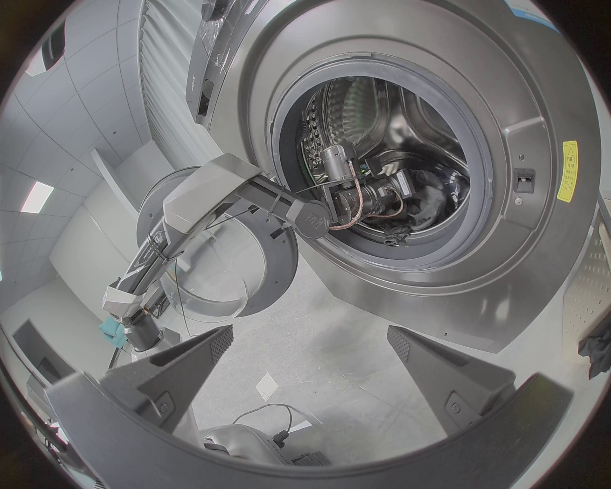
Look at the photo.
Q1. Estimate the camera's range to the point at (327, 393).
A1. Around 0.401 m

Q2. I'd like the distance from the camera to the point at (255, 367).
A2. Around 0.603 m

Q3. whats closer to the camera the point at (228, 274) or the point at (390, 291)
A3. The point at (390, 291)

